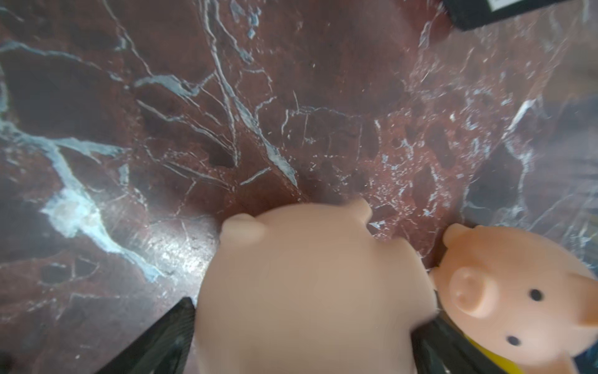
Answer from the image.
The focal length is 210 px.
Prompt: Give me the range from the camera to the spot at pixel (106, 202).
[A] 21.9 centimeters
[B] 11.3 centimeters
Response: [B]

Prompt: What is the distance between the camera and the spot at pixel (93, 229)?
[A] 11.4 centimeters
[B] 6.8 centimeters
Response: [A]

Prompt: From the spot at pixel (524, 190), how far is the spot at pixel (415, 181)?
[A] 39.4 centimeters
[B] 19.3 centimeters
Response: [B]

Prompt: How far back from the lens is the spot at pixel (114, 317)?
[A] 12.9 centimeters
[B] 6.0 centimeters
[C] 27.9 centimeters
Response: [A]

